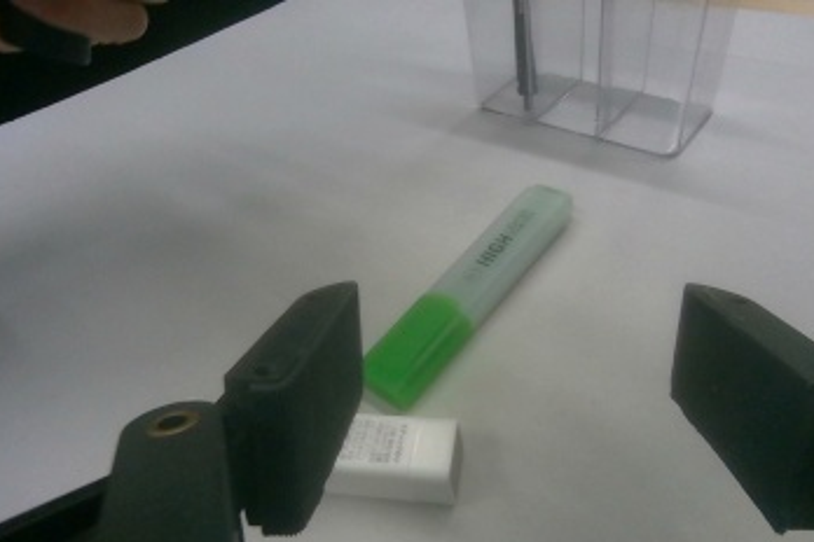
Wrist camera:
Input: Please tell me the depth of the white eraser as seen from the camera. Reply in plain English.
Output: It's about 14.1 centimeters away.
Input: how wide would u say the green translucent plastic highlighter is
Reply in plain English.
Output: I'd put it at 2.3 centimeters.
